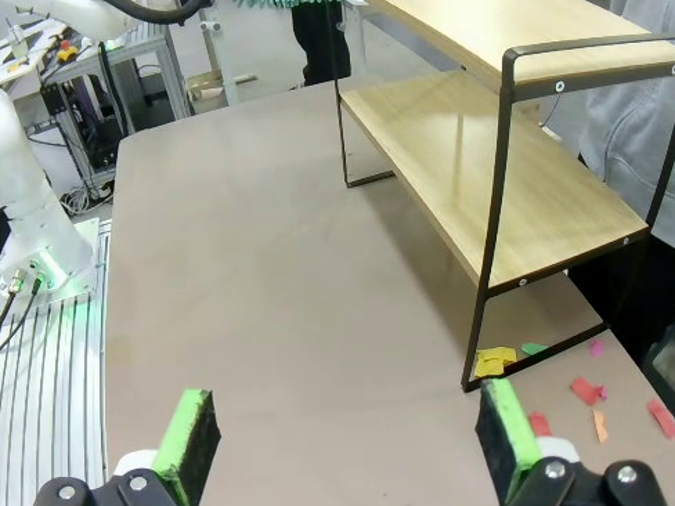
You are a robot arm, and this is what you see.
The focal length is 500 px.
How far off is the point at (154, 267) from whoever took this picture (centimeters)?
The depth is 69.9 centimeters.
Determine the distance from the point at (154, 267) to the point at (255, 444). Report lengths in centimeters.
Somewhere around 33.0 centimeters.
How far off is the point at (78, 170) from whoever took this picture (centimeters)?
About 227.1 centimeters.
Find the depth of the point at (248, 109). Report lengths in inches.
Roughly 40.3 inches.
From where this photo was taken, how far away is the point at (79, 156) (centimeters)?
I'd estimate 222.5 centimeters.
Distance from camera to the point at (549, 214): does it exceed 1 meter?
no
